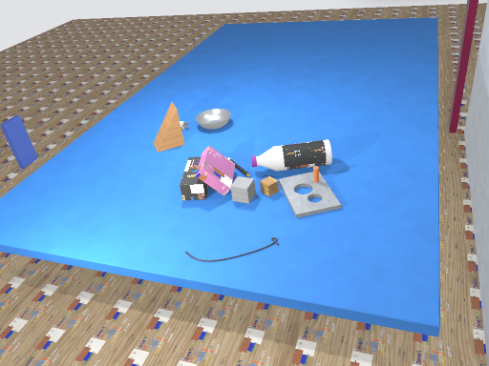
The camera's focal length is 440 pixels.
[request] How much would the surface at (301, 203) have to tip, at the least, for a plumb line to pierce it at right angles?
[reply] 0 deg
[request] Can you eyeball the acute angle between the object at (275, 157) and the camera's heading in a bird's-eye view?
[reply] 88 deg
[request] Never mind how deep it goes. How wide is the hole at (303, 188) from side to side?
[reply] 2 inches
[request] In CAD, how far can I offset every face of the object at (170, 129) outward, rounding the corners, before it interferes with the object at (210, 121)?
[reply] 3 inches
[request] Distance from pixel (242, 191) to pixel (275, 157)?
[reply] 6 inches
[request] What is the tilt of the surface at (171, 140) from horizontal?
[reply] 90 deg
